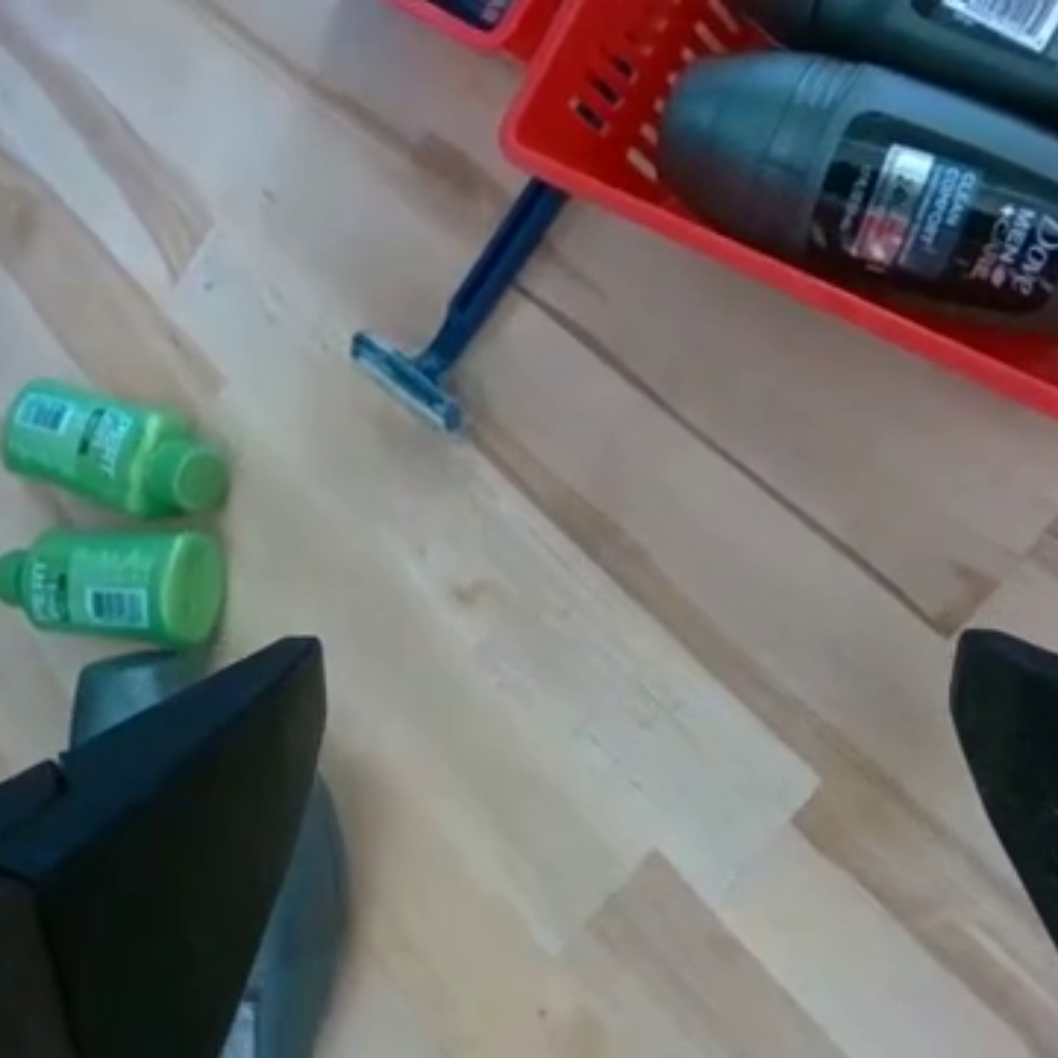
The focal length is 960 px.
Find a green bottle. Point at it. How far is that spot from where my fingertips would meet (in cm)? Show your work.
Where the fingertips would meet: pixel (663, 690), depth ≈ 10.9 cm
Green bottle: pixel (89, 442), depth ≈ 32.4 cm
Ahead = object depth − fingertip depth = 32.4 − 10.9 = 21.5 cm
Right of the fingertips ≈ -17.4 cm
Down from the fingertips ≈ -4.7 cm
Straight-line distance = √(ahead² + right² + down²) = √(21.5² + (-17.4)² + (-4.7)²) = 28.1 cm
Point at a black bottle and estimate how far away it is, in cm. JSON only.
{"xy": [924, 201], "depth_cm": 19.3}
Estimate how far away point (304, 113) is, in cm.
33.2
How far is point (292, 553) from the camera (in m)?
0.312
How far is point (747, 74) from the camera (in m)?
0.207
